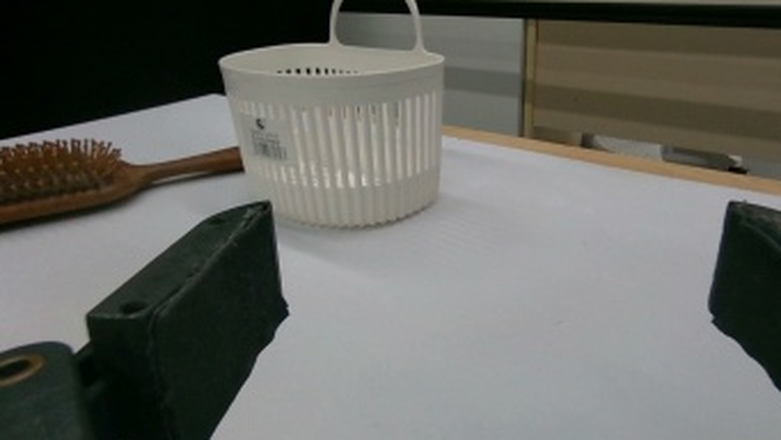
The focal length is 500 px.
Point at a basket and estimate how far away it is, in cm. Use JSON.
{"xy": [335, 136], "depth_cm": 29.9}
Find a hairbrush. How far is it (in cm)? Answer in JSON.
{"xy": [67, 179], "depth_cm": 34.9}
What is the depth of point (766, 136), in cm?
127.3
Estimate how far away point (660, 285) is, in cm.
26.4
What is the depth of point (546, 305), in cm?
24.9
